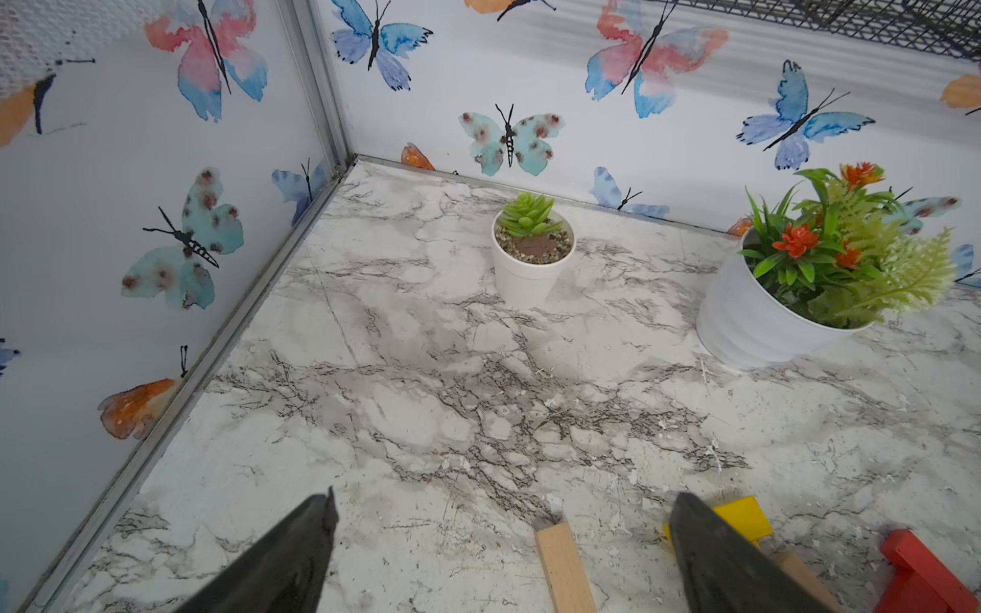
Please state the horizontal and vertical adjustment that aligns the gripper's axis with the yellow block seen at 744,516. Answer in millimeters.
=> Move 223 millimeters right and 203 millimeters down.
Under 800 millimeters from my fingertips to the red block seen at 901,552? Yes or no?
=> Yes
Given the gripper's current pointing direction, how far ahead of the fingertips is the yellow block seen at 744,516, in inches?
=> 5.3 inches or so.
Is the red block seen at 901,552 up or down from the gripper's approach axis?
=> Go down.
